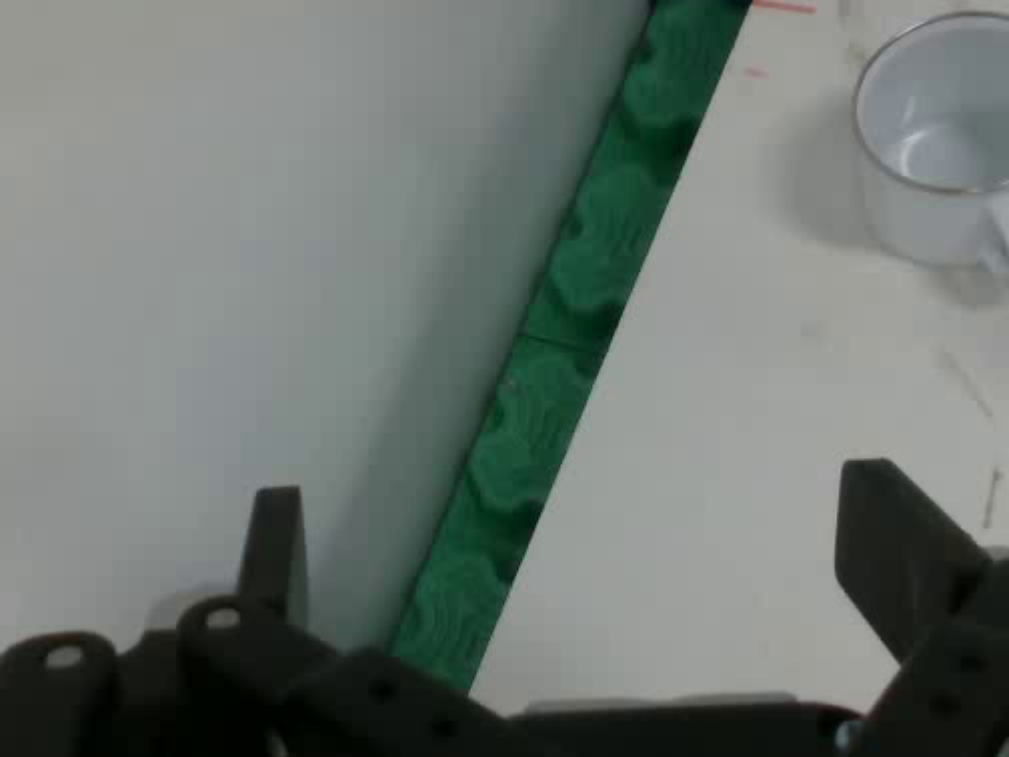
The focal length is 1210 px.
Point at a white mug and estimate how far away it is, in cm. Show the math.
Position in the image: (935, 139)
Edge pixels: (929, 19), (929, 263)
Size in the image = 263 - 19 = 244 px
Physical size: about 10.5 cm
Depth = focal length * physical size / size in the image = 1210 * 10.5 / 244 = 52.1 cm
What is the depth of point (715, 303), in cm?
58.0
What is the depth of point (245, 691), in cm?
12.5
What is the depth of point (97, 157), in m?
0.47
